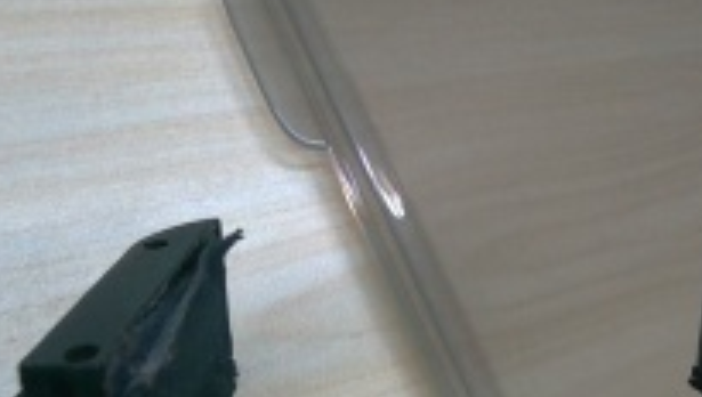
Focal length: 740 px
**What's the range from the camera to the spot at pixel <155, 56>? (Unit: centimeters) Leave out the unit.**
14.6

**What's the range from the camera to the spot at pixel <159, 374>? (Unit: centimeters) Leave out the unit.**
7.3

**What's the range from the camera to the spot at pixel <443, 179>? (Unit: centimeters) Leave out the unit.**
16.5

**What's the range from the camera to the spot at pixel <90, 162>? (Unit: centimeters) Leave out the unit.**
13.1

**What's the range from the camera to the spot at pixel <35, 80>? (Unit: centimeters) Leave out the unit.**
13.3

